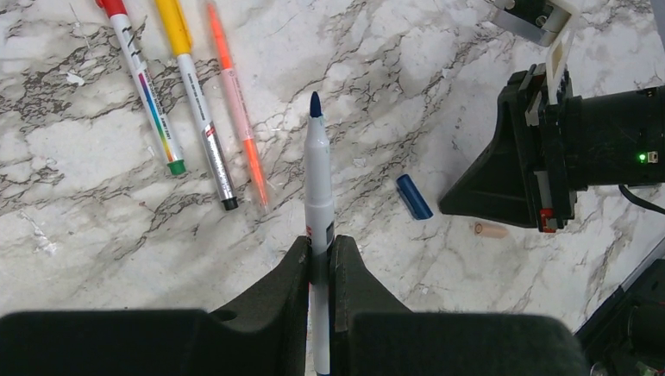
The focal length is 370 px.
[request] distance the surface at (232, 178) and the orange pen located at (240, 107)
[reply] I get 5 cm.
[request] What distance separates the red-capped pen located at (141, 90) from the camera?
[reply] About 23 cm.
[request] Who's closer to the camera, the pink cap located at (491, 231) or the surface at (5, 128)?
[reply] The surface at (5, 128) is nearer the lens.
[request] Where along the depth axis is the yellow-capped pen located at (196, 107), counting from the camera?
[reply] Estimated at 24 cm.
